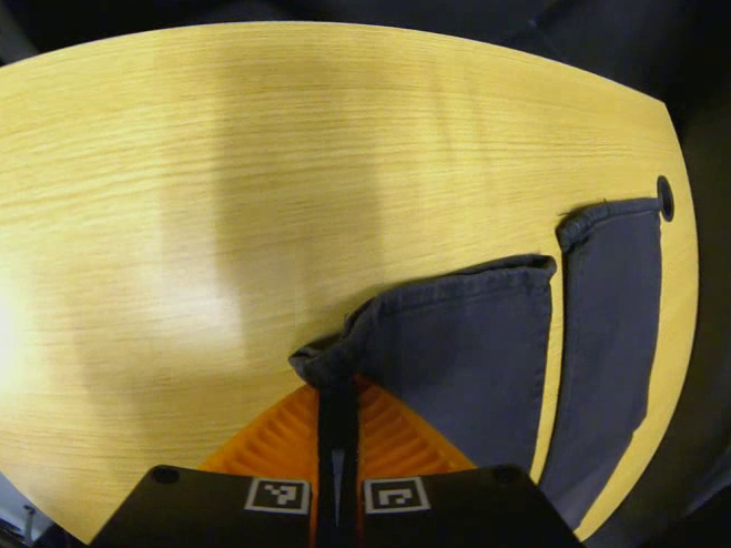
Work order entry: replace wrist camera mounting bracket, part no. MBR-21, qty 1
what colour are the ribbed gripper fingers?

They're orange.

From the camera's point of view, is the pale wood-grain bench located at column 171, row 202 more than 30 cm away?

No.

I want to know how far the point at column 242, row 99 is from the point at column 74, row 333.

Roughly 14.4 cm.

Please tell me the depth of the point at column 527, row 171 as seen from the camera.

Roughly 19.1 cm.

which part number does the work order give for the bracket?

MBR-21

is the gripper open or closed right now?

It looks closed, with the fingers brought together at the edge of the dark cloth.

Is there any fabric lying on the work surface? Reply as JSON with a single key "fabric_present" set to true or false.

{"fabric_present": true}

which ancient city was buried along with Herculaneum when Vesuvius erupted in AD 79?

Pompeii was buried in that eruption.

